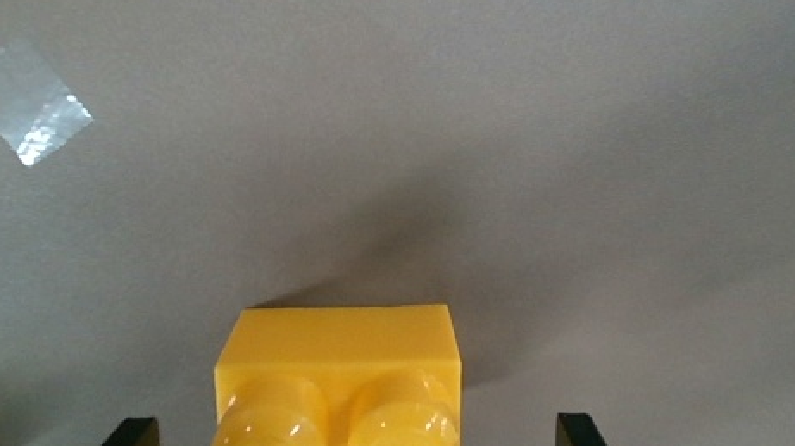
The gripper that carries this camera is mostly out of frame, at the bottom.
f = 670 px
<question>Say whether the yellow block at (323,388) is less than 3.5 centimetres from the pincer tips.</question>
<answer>yes</answer>
